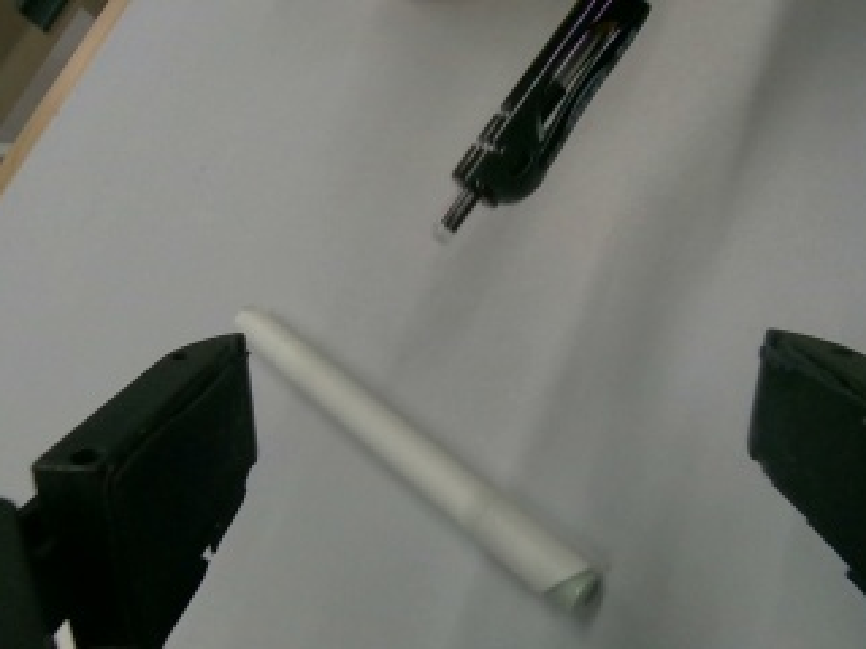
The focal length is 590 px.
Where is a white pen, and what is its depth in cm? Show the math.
Location: (409, 452)
Endpoints: (403, 479), (434, 441)
Apparent span = √((434 - 403)² + (479 - 441)²) = 49 px
Physical span ≈ 1.3 cm
Distance from the camera = focal length · physical span / apparent span = 590 · 1.3 / 49 = 15.7 cm
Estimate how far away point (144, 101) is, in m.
0.33
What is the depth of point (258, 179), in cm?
25.5
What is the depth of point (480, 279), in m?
0.18
